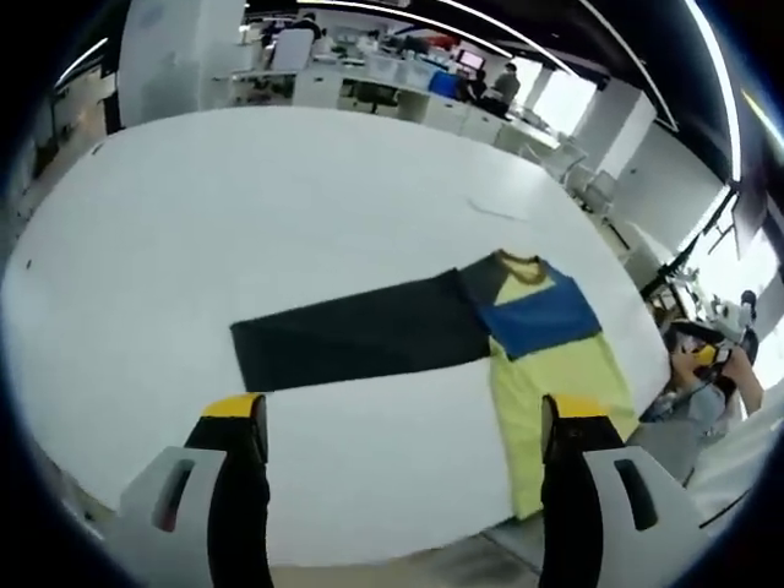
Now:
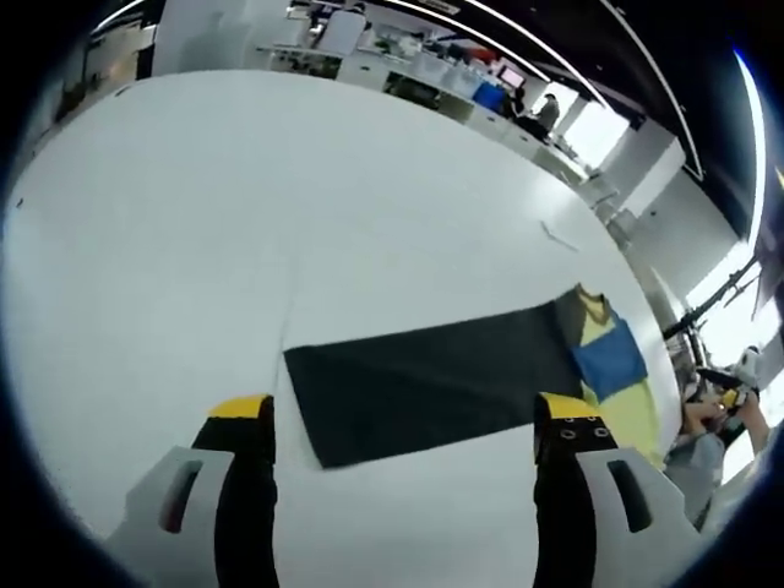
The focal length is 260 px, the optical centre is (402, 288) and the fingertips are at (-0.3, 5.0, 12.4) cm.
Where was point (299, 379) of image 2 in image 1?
[241, 347]
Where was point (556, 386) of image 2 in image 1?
[469, 343]
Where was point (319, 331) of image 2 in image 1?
[256, 306]
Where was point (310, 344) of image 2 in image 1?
[249, 318]
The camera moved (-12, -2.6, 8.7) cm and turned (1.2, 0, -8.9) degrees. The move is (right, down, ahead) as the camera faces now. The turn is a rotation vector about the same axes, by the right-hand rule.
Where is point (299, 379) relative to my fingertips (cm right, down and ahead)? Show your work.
Same point in image 1: (241, 347)
Lens distortion: too large to triangulate
Estimated depth ~ 15.9 cm
Right of the camera ~ -7.0 cm
Down from the camera ~ 6.2 cm
From the fingertips = (right, down, depth) - fingertips = (-7.0, 6.2, 15.9) - (-0.3, 5.0, 12.4) = (-6.7, 1.2, 3.5) cm
Would the fingertips close on that exact spot? no
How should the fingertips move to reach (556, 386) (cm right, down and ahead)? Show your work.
Same point in image 1: (469, 343)
Lens distortion: too large to triangulate
Estimated depth ~ 24.7 cm
Right of the camera ~ 17.9 cm
Down from the camera ~ 11.4 cm
From the fingertips = (right, down, depth) - fingertips = (17.9, 11.4, 24.7) - (-0.3, 5.0, 12.4) = (18.2, 6.4, 12.3) cm
Would the fingertips close on that exact spot? no
